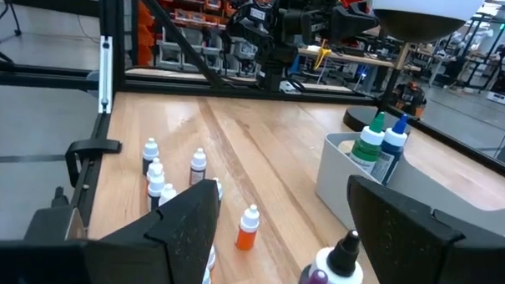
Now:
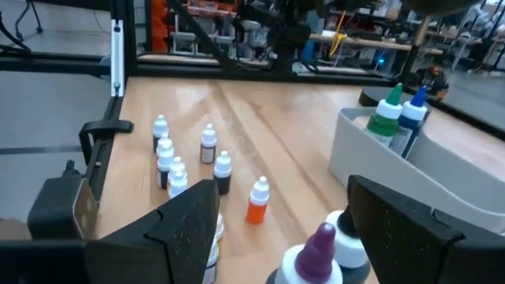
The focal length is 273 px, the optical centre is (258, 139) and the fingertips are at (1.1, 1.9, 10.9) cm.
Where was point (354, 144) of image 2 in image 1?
[338, 168]
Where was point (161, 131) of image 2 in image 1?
[151, 154]
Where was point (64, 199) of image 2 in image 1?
[56, 231]
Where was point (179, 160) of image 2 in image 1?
[171, 187]
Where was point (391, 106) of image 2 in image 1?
[374, 133]
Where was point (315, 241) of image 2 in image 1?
out of view
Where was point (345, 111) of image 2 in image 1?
[330, 136]
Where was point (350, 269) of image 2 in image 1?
out of view
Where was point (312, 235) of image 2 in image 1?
[305, 279]
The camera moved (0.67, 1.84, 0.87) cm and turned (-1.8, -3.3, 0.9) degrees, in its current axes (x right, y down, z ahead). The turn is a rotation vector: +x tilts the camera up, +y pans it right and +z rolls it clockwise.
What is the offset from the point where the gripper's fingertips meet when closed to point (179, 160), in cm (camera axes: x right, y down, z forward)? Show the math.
Same point in image 1: (171, 187)
Lens distortion: small
Without the rotation = (171, 187) rotated by (1.8, 3.3, -0.9) degrees = (189, 179)
Disparity in y = 179 - 160 = 19 px
Pixels from centre = 179 - 139 = 40 px
Depth = (focal length · move down - pixels from centre · move ahead) / disparity = (273 · 1.84 - 40 · 0.87) / 19 = (502.32 - 34.8) / 19 = 467.52 / 19 = 24.6 cm
Right of the camera = (x - centre x) · depth / focal length = (179 - 258) · 24.6 / 273 = -7.1 cm
Down from the camera = (y - centre y) · depth / focal length = (160 - 139) · 24.6 / 273 = 1.9 cm
From the fingertips = (right, down, depth) - fingertips = (-7.1, 1.9, 24.6) - (1.1, 1.9, 10.9) = (-8.2, 0.0, 13.7) cm
Between the fingers? no
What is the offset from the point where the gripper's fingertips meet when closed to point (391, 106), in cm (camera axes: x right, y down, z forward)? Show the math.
Same point in image 1: (374, 133)
Lens distortion: small
Without the rotation = (374, 133) rotated by (1.8, 3.3, -0.9) degrees = (393, 122)
Disparity in y = 122 - 106 = 16 px
Pixels from centre = 122 - 139 = -17 px
Depth = (focal length · move down - pixels from centre · move ahead) / disparity = (273 · 1.84 - (-17) · 0.87) / 16 = (502.32 - (-14.79)) / 16 = 517.11 / 16 = 32.3 cm
Right of the camera = (x - centre x) · depth / focal length = (391 - 258) · 32.3 / 273 = 15.7 cm
Down from the camera = (y - centre y) · depth / focal length = (106 - 139) · 32.3 / 273 = -3.9 cm
From the fingertips = (right, down, depth) - fingertips = (15.7, -3.9, 32.3) - (1.1, 1.9, 10.9) = (14.6, -5.8, 21.4) cm
Between the fingers? no
